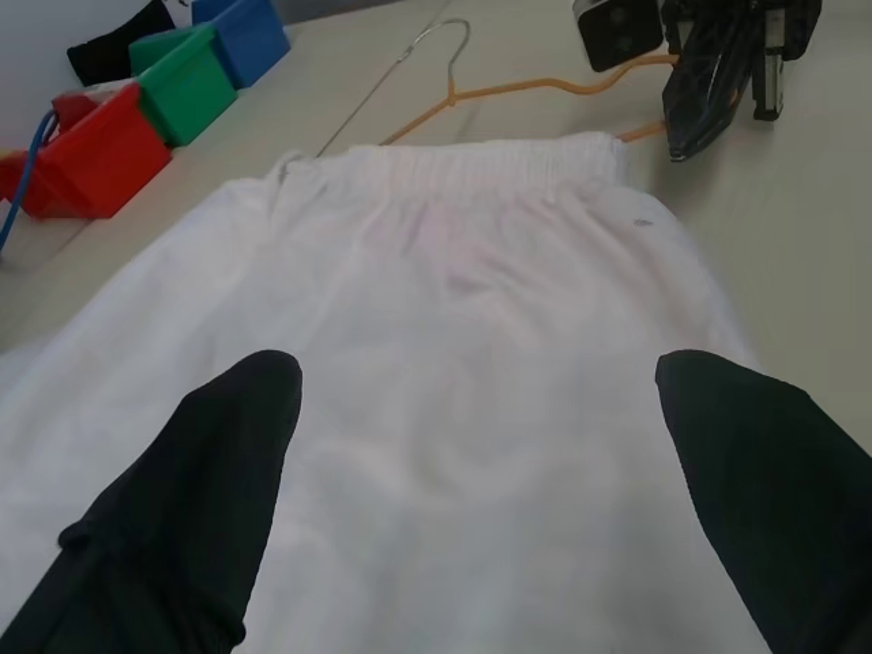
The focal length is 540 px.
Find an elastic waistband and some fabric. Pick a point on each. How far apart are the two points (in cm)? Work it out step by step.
Elastic waistband: pixel (592, 156), depth ≈ 30.5 cm
Fabric: pixel (153, 572), depth ≈ 5.7 cm
Offset in the image plane ≈ 17.3 cm
Depth offset = 30.5 − 5.7 = 24.8 cm
Total distance = √(offset in the image plane² + depth offset²) = √(17.3² + 24.8²) = 30.2 cm
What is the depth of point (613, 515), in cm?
17.1
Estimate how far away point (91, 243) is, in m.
0.527
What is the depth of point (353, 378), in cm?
25.2
